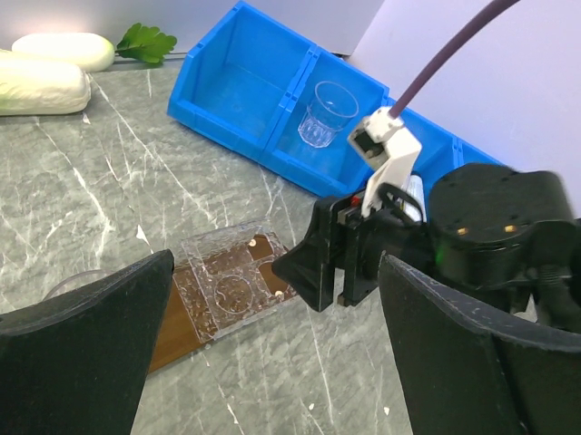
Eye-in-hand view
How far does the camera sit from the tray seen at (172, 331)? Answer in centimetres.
The camera is 37.9 cm from the tray seen at (172, 331).
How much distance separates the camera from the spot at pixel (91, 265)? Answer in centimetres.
Close to 40.4 cm.
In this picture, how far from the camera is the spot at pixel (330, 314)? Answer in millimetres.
Looks like 494 mm.
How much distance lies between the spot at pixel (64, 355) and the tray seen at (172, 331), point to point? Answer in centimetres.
Around 32.2 cm.
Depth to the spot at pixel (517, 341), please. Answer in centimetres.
About 6.1 cm from the camera.
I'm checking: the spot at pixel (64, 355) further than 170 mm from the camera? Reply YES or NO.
NO
